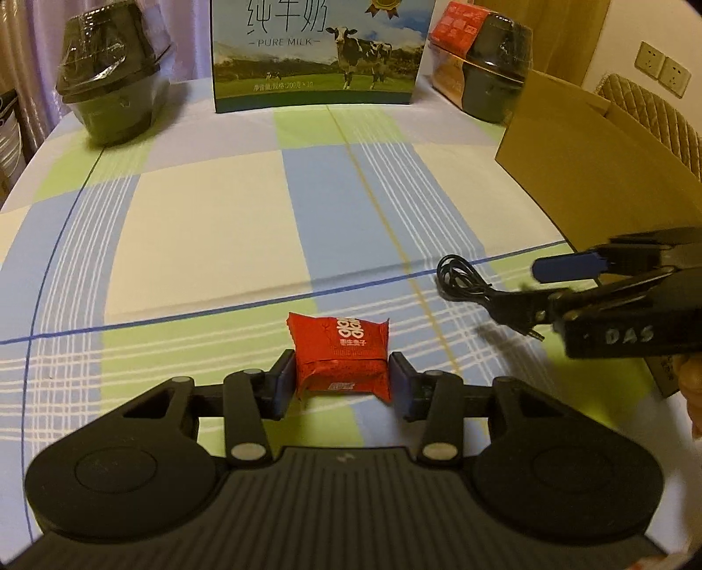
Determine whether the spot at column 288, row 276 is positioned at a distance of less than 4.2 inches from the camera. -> no
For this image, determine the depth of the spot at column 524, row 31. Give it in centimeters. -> 32.0 centimeters
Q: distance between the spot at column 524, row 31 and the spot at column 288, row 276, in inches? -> 18.9 inches
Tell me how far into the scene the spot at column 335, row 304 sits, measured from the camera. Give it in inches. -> 8.2 inches
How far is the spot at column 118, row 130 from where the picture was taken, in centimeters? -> 28.3 centimeters
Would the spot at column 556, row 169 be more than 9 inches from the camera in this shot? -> yes
